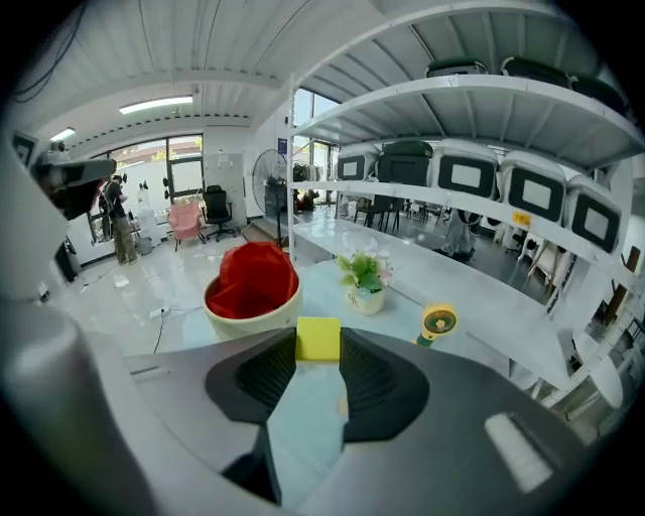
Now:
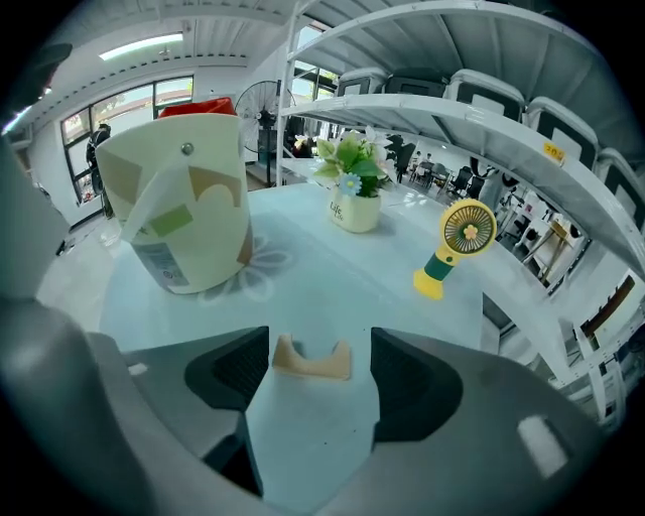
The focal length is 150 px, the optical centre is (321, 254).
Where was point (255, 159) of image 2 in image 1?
[263, 214]
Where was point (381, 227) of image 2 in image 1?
[386, 304]
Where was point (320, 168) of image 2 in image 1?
[342, 279]
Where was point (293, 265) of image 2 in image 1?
hidden
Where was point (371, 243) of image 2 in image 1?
[380, 322]
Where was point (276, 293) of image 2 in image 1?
[327, 371]
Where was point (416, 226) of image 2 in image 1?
[414, 293]
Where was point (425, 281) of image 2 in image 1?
hidden
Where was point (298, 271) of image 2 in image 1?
hidden
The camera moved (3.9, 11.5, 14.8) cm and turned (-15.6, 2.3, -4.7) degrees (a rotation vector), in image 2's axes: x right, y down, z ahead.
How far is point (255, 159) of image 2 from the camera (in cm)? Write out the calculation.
In image 1: (263, 214)
Lens distortion: too large to triangulate
Depth ≈ 311.9 cm
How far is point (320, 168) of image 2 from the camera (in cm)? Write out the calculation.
In image 1: (342, 279)
Lens distortion: too large to triangulate
Depth ≈ 25.2 cm
